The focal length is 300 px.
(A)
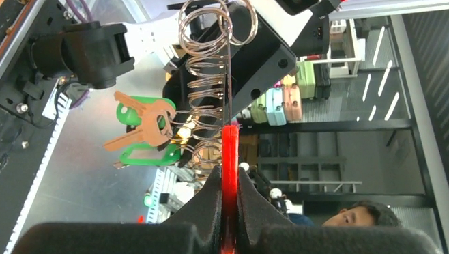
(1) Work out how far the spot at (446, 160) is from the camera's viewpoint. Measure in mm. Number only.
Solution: 3218
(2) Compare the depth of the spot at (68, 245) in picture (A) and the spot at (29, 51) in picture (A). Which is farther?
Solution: spot at (29, 51) in picture (A)
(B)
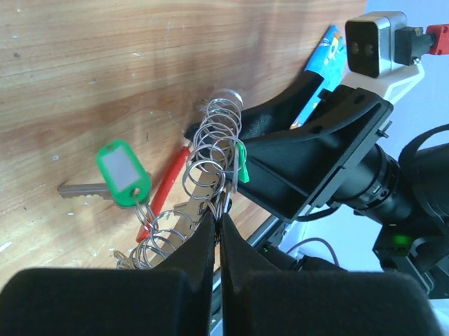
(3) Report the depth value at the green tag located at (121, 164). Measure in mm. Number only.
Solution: 170
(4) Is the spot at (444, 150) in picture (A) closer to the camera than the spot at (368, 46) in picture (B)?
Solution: no
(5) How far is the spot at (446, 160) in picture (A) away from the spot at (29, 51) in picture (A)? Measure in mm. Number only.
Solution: 3961
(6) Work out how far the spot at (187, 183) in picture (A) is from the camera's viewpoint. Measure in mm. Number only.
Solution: 944
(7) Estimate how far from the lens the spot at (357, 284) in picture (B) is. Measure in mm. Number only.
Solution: 34
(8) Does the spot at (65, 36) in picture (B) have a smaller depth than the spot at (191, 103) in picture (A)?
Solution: yes
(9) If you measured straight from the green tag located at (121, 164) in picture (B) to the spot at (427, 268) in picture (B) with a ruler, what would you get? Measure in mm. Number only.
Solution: 257
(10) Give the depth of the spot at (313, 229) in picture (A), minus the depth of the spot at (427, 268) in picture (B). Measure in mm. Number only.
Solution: -218
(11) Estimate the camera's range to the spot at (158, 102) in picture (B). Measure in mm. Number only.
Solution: 205
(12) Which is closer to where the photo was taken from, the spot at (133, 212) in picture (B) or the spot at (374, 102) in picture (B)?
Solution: spot at (374, 102) in picture (B)
